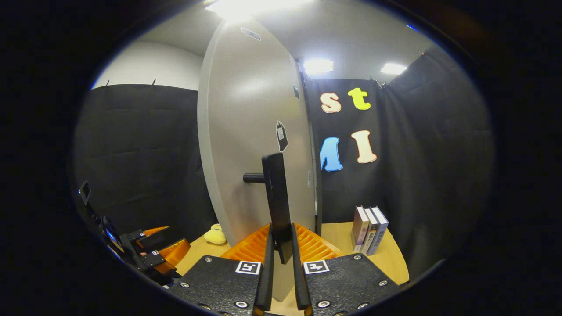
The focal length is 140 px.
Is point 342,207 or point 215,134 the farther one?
point 342,207

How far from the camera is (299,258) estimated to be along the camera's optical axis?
74 mm

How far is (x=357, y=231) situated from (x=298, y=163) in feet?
1.614

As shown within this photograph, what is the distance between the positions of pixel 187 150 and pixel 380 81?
1.828 m

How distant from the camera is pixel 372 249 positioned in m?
0.385

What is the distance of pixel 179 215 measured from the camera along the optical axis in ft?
2.146

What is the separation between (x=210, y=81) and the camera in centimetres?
9.1

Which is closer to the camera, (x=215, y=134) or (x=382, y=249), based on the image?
(x=215, y=134)

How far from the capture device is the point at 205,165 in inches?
4.05

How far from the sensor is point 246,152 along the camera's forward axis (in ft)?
0.453

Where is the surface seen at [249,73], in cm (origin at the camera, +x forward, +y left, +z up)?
(14.3, 4.1, 12.7)

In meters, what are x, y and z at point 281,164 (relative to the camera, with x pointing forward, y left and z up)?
(0.131, 0.000, -0.003)

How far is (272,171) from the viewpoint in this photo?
0.378 ft

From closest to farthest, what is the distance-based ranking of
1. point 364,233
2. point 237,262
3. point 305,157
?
point 237,262 < point 305,157 < point 364,233

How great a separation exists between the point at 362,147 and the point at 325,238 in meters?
0.773

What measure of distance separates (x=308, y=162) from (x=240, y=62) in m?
0.298

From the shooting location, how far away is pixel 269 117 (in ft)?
0.608

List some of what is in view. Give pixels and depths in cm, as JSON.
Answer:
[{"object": "small yellow toy", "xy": [215, 235], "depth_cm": 57.3}, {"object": "wooden table", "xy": [338, 237], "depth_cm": 60.2}]
